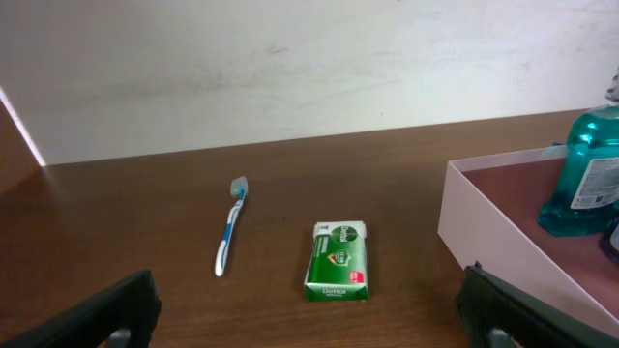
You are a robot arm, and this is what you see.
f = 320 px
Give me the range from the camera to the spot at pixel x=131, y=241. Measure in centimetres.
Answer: 39.6 centimetres
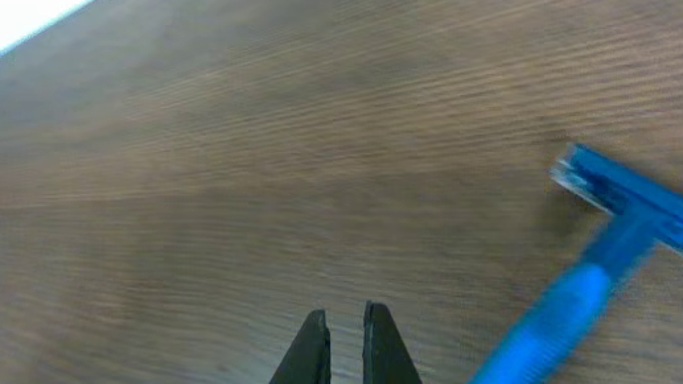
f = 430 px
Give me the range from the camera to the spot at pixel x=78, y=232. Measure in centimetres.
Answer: 25.0 centimetres
